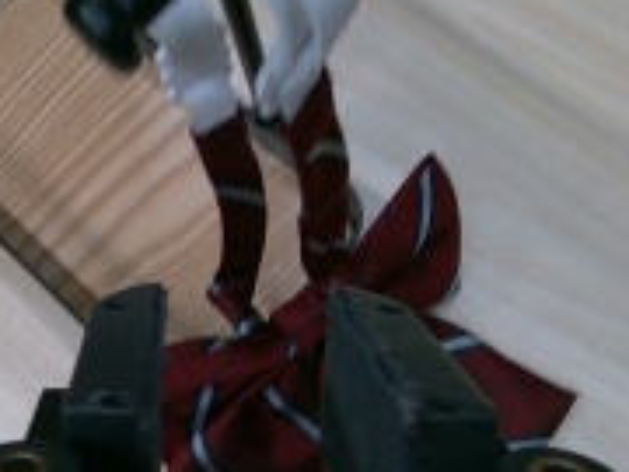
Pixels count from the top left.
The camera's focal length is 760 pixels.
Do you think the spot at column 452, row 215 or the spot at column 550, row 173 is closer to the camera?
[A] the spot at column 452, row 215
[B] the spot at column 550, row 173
A
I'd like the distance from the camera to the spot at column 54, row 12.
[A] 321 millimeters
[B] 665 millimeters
A
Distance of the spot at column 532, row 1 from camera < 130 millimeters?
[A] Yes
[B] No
B
